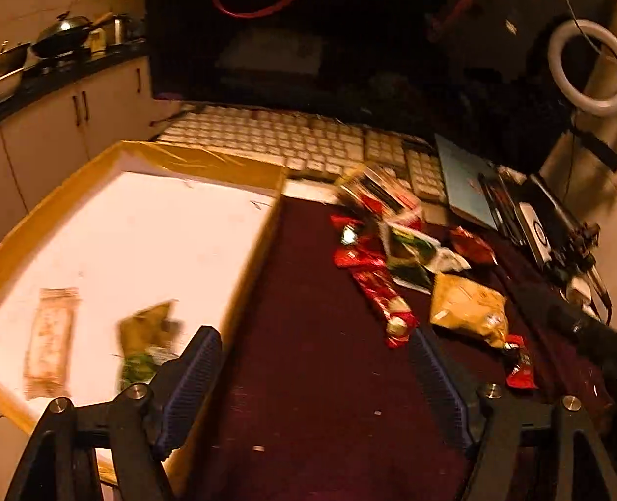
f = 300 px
[request] How far are the dark monitor at (280, 15) and the blue book at (464, 182) from each other in mm?
[reply] My estimate is 349 millimeters.
[request] Find the distance between the green packet at (415, 251) and the camera. Answer in mm.
[reply] The depth is 271 millimeters.
[request] depth from camera for the surface at (226, 216)
Answer in mm.
[reply] Depth: 304 millimeters.
[request] Of the surface at (86, 254) and the surface at (517, 305), is the latter farther from the camera? Yes or no?
[reply] Yes.
[request] Which of the blue book at (464, 182) and the yellow bag at (469, 310) is the camera farther from?
[reply] The blue book, it's more distant.
